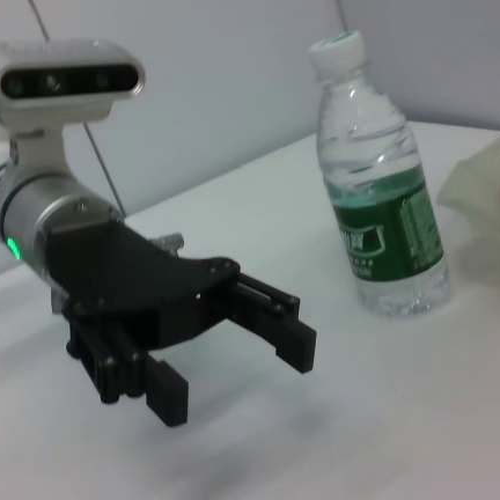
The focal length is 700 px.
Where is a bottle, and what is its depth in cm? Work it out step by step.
Location: (377, 193)
Endpoints: (334, 38), (413, 312)
Apparent size = sqrt((413 - 334)**2 + (312 - 38)**2) = 285 px
Actual size ~ 17.4 cm
Distance = focal length * actual size / apparent size = 700 * 17.4 / 285 = 42.7 cm
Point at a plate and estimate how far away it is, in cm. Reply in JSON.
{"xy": [487, 182], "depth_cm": 48.7}
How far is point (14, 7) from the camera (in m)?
0.78
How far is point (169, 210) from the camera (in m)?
0.83
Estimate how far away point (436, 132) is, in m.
0.77
